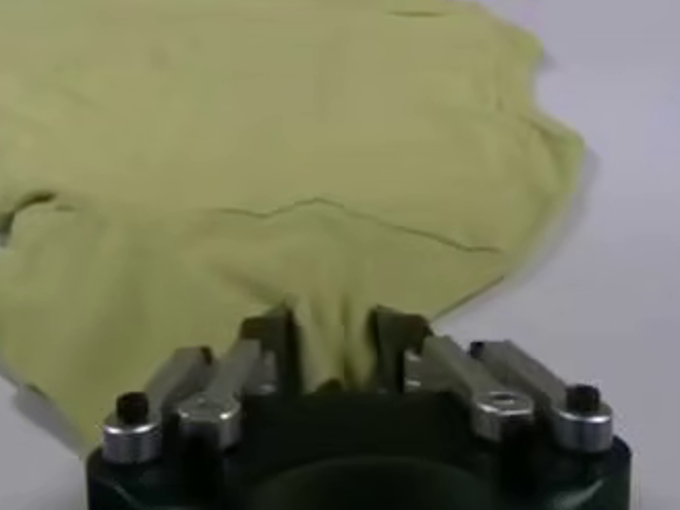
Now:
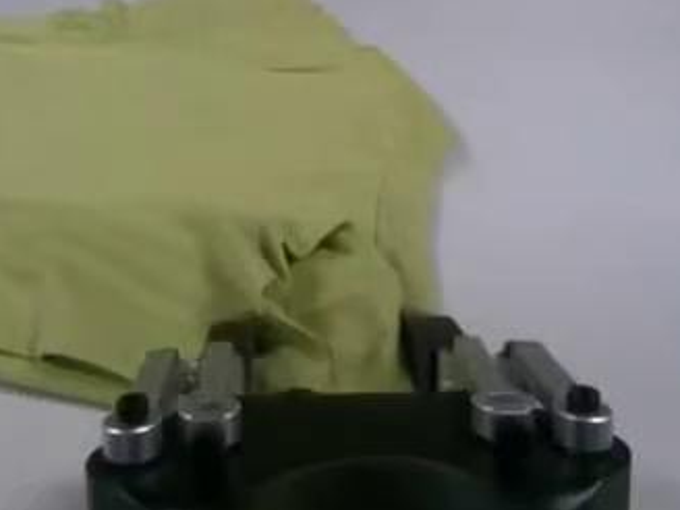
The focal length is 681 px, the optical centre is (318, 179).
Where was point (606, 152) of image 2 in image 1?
[647, 139]
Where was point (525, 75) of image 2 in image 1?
[576, 77]
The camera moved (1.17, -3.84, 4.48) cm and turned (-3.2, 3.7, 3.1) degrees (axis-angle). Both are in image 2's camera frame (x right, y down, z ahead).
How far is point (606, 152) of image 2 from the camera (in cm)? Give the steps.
Same point in image 1: (647, 139)
Lens distortion: small
With the camera's turn undone = (647, 139) rotated by (3.2, -3.7, -3.1) degrees = (592, 86)
Shift in y = 86 - 152 = -66 px
Pixels from centre = 86 - 179 = -93 px
Depth = (focal length * move down - pixels from centre * move ahead) / shift = (681 * (-3.84) - (-93) * 4.48) / (-66) = (-2615.04 - (-416.64)) / (-66) = -2198.4 / (-66) = 33.3 cm
